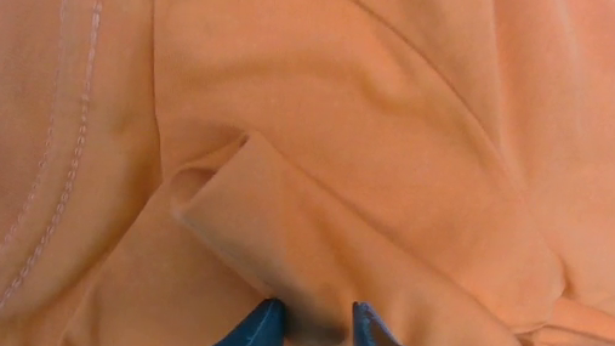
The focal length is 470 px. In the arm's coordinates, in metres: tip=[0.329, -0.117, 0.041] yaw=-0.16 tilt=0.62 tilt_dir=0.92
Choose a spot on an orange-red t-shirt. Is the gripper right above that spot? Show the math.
Orange-red t-shirt: at (348, 119)
Where the gripper would land: (308, 298)
Offset right in the picture ≈ 0.021 m
Offset up in the picture ≈ 0.055 m
Picture right, in the arm's axes = (cos(yaw), sin(yaw)) = (cos(-0.16), sin(-0.16)) = (0.987, -0.159)
Picture up, in the arm's axes = (-sin(yaw), cos(yaw)) = (0.159, 0.987)
Move = offset right × picture right + offset up × picture up = 0.021 × (0.987, -0.159) + 0.055 × (0.159, 0.987) = (0.029, 0.051) m
New position = tip + move = (0.329, -0.117) + (0.029, 0.051) = (0.358, -0.066) m
Length of the move = √(0.029² + 0.051²) = 0.059 m
Lined up (within 0.02 m)? 0.059 ≥ 0.02, so no
